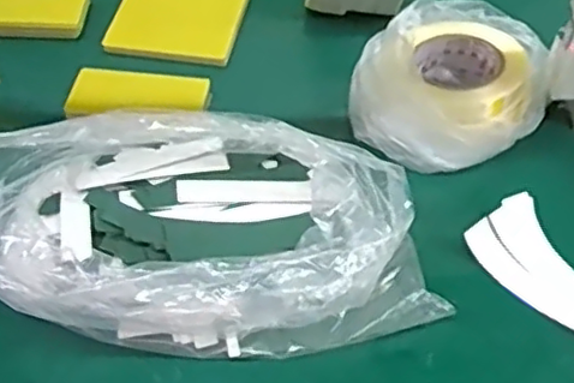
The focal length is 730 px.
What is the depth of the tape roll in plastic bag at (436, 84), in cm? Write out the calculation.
Endpoints: (349, 86), (548, 86)
Actual span ~ 19.1 cm
Apparent span = 548 - 349 = 199 px
Distance from the camera = focal length * actual span / apparent span = 730 * 19.1 / 199 = 70.1 cm
